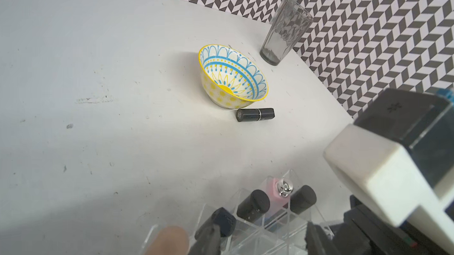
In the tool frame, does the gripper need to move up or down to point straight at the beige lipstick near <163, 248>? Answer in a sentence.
In gripper coordinates, pointing straight at the beige lipstick near <163, 248> requires the gripper to move down.

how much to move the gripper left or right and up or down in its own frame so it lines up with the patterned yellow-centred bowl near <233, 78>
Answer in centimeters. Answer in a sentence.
The in-plane displacement from the gripper axis to the patterned yellow-centred bowl near <233, 78> amounts to 3.9 centimetres to the left and 4.3 centimetres down.

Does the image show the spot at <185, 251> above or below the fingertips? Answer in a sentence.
In the image, the spot at <185, 251> is below the fingertips.

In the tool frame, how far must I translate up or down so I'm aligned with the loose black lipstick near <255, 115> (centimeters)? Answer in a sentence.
In the gripper frame, the vertical correction needed to align with the loose black lipstick near <255, 115> is 8.5 centimetres down.

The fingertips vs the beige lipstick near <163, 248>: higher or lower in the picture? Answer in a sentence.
In the picture, the fingertips appear higher than the beige lipstick near <163, 248>.

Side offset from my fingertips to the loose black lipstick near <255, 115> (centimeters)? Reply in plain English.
0.1 centimetres to the right to line up with the loose black lipstick near <255, 115>.

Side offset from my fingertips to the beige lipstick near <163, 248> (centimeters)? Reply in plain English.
5.5 centimetres to the left to line up with the beige lipstick near <163, 248>.

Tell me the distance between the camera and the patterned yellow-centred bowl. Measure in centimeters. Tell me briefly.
Approximately 39.6 centimetres.

